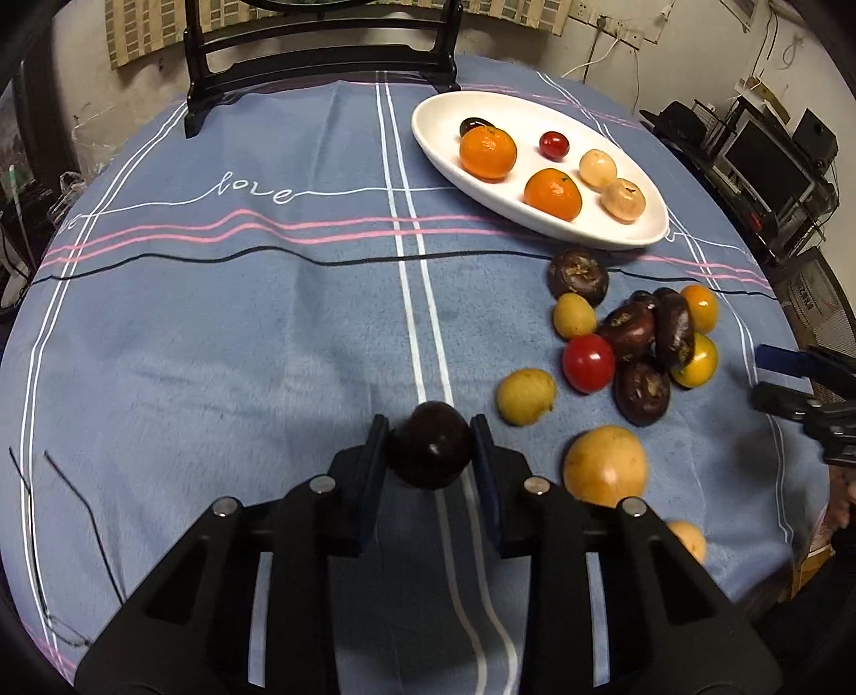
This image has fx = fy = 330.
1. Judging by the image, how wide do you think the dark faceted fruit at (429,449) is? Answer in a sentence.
In reality, the dark faceted fruit at (429,449) is 3.0 cm wide.
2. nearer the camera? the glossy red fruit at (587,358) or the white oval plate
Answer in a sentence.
Depth-wise, of the glossy red fruit at (587,358) and the white oval plate, the nearer is the glossy red fruit.
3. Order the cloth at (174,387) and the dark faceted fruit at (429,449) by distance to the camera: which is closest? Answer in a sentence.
Of the dark faceted fruit at (429,449) and the cloth at (174,387), the one nearer the lens is the dark faceted fruit.
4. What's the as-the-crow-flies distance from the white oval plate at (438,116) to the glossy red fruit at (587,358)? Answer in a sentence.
The white oval plate at (438,116) and the glossy red fruit at (587,358) sit about 26.2 cm from each other.
